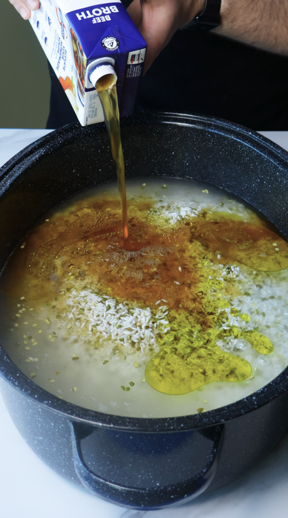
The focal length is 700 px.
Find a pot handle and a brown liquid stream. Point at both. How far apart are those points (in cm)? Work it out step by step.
Pot handle: at (151, 492), depth ≈ 65.2 cm
Brown liquid stream: at (115, 142), depth ≈ 83.4 cm
Offset across the image ≈ 35.7 cm
Depth offset = 83.4 − 65.2 = 18.2 cm
Total distance = √(offset across the image² + depth offset²) = √(35.7² + 18.2²) = 40.1 cm
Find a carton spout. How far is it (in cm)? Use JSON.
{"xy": [103, 74], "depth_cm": 72.4}
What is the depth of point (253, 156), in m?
0.905
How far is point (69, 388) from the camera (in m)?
0.737
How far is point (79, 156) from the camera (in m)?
0.938
